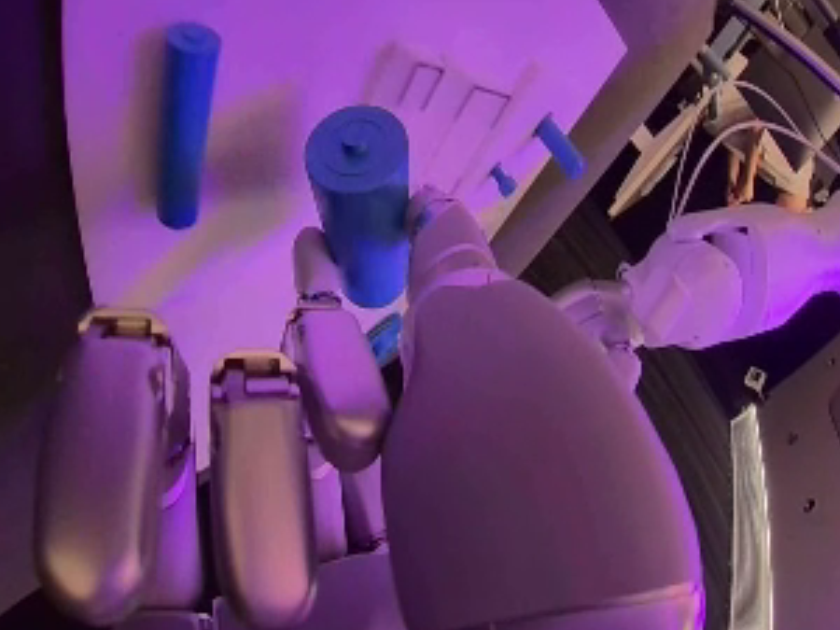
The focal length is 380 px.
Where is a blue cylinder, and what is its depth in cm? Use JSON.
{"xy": [191, 51], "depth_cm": 6.9}
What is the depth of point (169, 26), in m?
0.071
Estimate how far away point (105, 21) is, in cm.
5.8
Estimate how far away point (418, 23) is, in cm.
12.3
